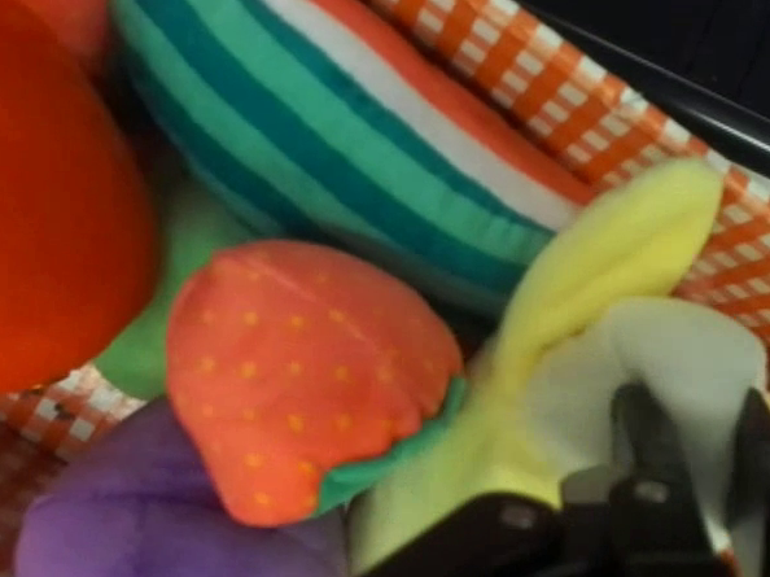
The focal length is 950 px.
### To increase the gap between the watermelon plush at <336, 118> and the banana plush at <454, 457> by moving only the watermelon plush at <336, 118>, do I sweep it left or right in the image?
left

### If the robot grabbed the banana plush at <454, 457> when it meant to grab the strawberry plush at <297, 365>, did it err to the left or right?
right

### If paint floods the photo upward from the bottom, does the watermelon plush at <336, 118> stay clear of it longer than the strawberry plush at <297, 365>?
yes

